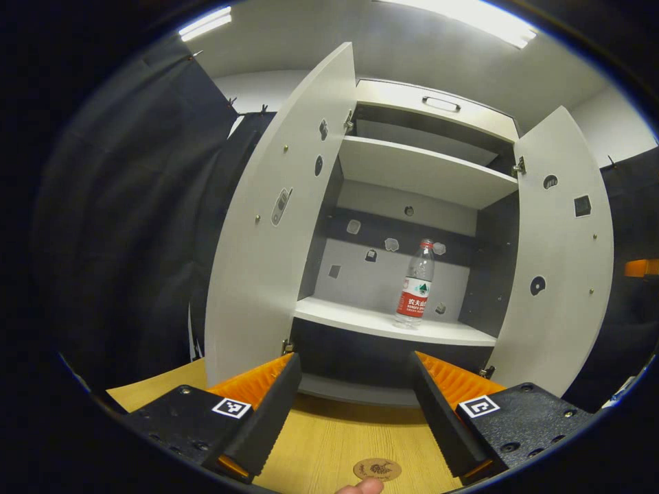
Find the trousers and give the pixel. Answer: I can't tell, because I don't see any trousers.
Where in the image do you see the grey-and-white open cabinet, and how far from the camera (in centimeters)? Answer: (426, 116), 45.2 centimeters
